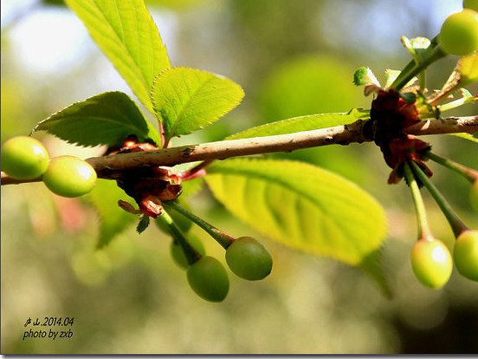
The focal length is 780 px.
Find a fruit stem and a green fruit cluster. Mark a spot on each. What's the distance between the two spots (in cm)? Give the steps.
Fruit stem: pixel (441, 202), depth ~ 14.4 cm
Green fruit cluster: pixel (475, 16), depth ~ 13.4 cm
Offset in the image plane ~ 3.3 cm
Depth offset = 14.4 - 13.4 = 1.0 cm
Distance = sqrt(offset in the image plane**2 + depth offset**2) = sqrt(3.3**2 + 1.0**2) = 3.4 cm
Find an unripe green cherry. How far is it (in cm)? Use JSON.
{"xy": [69, 176], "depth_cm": 13.7}
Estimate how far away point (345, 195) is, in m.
0.193
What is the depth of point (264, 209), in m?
0.204
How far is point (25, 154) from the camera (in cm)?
13.4
